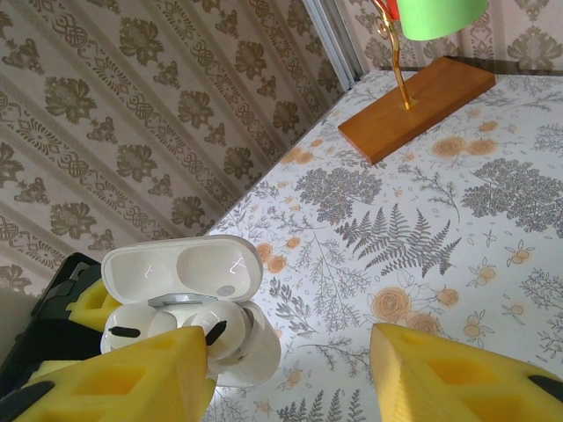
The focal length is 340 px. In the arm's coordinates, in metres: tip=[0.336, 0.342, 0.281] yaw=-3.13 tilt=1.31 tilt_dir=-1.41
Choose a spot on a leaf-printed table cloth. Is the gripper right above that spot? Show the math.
Leaf-printed table cloth: pixel (436, 239)
Where the gripper would land: below the image
Gap right in the image ≈ 0.058 m
Gap up in the image ≈ 0.218 m
Image right, in the arm's axes = (cos(yaw), sin(yaw)) = (cos(-3.13), sin(-3.13)) = (-1.000, -0.012)
Image up, in the arm's axes = (-sin(yaw), cos(yaw)) = (0.012, -1.000)
Move = gap right × image right + gap up × image up = 0.058 × (-1.000, -0.012) + 0.218 × (0.012, -1.000) = (-0.055, -0.219) m
Goal = tip + move = (0.336, 0.342) + (-0.055, -0.219) = (0.281, 0.123) m
Distance to move = √((-0.055)² + (-0.219)²) = 0.226 m
Lined up (within 0.02 m)? 0.226 ≥ 0.02, so no
